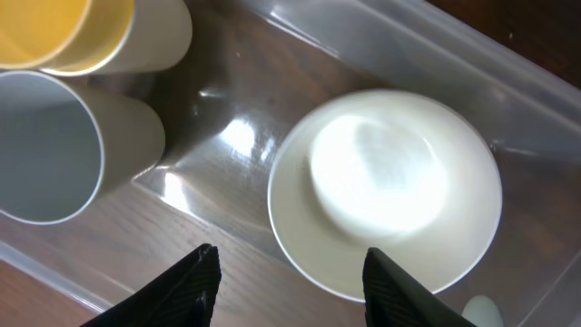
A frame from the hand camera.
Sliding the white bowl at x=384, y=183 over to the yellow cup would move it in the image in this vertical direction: up.
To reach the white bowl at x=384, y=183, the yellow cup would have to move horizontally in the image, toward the right.
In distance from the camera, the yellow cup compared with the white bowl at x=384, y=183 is closer.
